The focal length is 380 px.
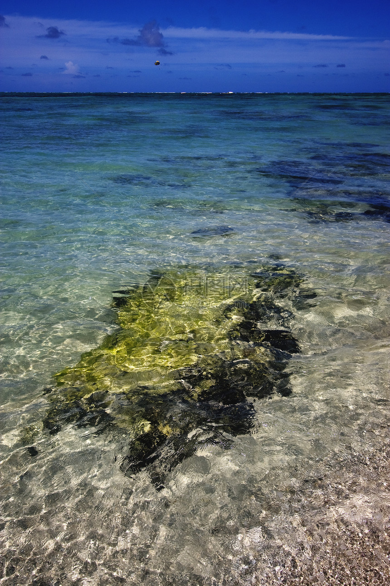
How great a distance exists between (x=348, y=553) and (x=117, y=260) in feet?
18.3

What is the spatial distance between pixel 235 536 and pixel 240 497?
26 cm

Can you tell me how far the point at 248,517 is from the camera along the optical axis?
243 cm

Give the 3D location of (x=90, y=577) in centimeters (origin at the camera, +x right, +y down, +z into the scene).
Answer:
(-59, 161, 217)

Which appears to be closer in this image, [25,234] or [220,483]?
[220,483]

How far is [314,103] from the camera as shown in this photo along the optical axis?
63500 mm

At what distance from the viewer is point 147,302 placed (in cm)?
530

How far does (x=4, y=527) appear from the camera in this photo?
2.44m

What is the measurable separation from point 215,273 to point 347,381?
3032 mm

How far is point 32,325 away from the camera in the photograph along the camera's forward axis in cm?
485

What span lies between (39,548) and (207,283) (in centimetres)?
408

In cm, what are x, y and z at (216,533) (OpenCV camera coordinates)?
(14, 148, 236)

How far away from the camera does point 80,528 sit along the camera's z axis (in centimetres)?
242

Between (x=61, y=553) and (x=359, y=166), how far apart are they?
16.3 metres

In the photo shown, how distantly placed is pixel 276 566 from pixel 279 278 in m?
4.25

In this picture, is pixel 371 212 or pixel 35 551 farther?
pixel 371 212

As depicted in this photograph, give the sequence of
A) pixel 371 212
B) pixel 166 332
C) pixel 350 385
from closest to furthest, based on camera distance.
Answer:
pixel 350 385 < pixel 166 332 < pixel 371 212

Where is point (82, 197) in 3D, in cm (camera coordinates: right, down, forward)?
(-322, -271, 1095)

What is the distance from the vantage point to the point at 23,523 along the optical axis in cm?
246

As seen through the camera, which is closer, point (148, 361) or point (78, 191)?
point (148, 361)

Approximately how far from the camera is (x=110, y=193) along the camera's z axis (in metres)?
11.5

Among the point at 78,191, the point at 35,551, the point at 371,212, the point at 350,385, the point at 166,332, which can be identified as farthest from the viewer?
the point at 78,191

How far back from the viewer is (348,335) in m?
4.48
